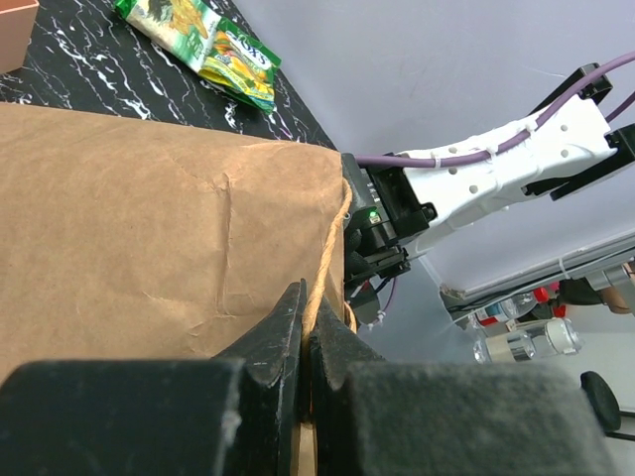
- range to the surface at 457,307 (centimeters): 86
- distance from the surface at 180,313 to the surface at 438,313 (centimeters): 76
- the surface at 40,78 depth (centimeters): 45
